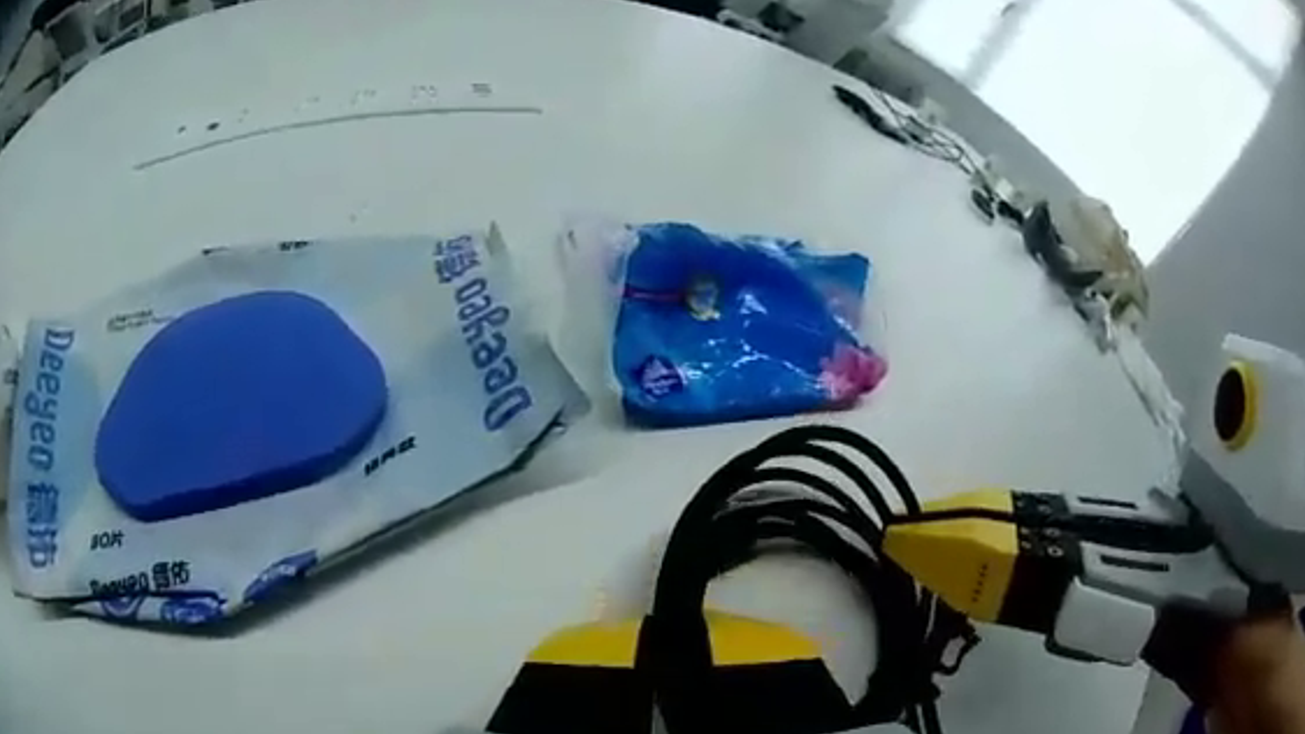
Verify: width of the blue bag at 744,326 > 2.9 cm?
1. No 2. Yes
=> 2
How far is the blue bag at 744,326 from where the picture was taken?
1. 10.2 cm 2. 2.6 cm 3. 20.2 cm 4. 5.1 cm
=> 3
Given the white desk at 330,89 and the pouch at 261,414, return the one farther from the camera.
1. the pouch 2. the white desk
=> 2
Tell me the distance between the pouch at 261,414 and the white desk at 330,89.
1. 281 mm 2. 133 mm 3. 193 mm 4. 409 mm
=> 1
